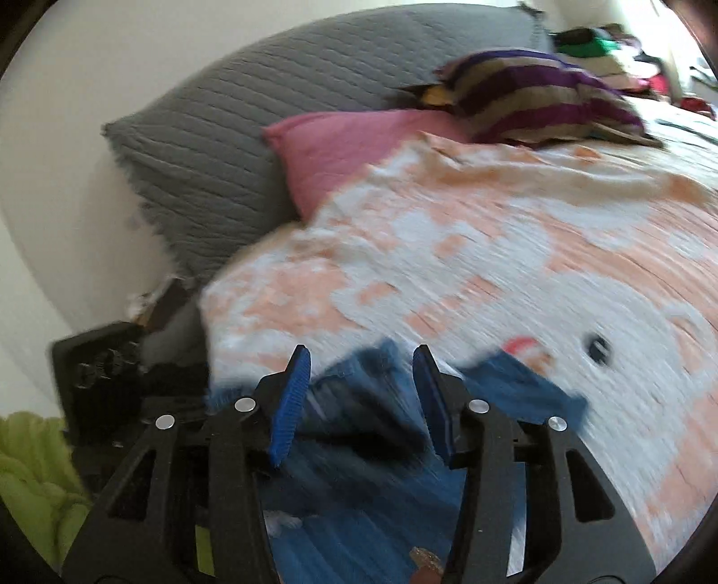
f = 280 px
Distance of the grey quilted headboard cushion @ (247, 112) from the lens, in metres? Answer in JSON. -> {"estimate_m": 0.601}
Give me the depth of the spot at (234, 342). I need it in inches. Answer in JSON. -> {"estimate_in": 15.4}
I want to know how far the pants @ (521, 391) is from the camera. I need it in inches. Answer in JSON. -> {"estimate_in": 6.5}
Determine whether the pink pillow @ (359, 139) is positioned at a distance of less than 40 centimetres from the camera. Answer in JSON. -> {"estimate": false}
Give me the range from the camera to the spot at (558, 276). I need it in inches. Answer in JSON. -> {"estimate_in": 9.7}
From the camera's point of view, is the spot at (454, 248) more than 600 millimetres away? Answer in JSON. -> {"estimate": false}
